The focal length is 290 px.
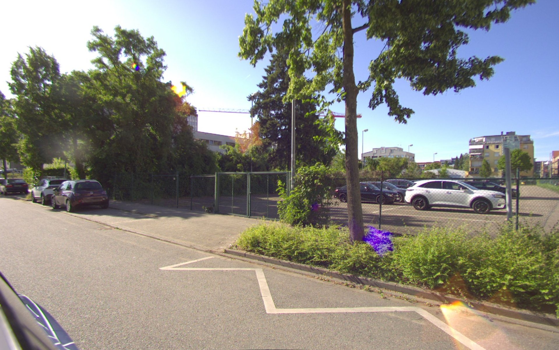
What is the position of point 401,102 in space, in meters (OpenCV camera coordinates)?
(2.40, -1.32, 5.51)

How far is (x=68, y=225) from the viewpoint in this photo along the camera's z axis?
10.3 metres

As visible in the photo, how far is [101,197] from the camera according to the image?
46.9ft

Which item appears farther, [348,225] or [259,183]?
[259,183]

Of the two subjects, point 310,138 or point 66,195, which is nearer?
point 66,195

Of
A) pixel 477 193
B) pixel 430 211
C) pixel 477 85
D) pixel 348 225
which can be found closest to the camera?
pixel 477 85

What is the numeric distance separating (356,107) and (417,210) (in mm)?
12597

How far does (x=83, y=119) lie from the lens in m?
19.2

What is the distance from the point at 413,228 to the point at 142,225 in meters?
9.14

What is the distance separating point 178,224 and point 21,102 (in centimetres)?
1618

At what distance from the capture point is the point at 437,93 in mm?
4392

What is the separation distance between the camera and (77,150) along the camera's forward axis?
956 inches

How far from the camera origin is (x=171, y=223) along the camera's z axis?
33.8ft

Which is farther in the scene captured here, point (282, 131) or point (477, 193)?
point (282, 131)

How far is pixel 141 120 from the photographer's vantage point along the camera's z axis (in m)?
21.0

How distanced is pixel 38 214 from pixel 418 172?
1581 centimetres

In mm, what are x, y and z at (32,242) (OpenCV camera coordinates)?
(-6126, 1683, 7333)

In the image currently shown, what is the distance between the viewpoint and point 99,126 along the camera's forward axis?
2323 centimetres

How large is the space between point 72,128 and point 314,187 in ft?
73.0

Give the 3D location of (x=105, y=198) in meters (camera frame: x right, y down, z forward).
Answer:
(-8.52, 1.20, 14.56)

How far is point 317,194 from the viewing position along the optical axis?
9.17m

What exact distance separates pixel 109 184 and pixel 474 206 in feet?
77.5

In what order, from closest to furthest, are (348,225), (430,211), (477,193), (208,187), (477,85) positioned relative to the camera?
(477,85) < (348,225) < (477,193) < (430,211) < (208,187)
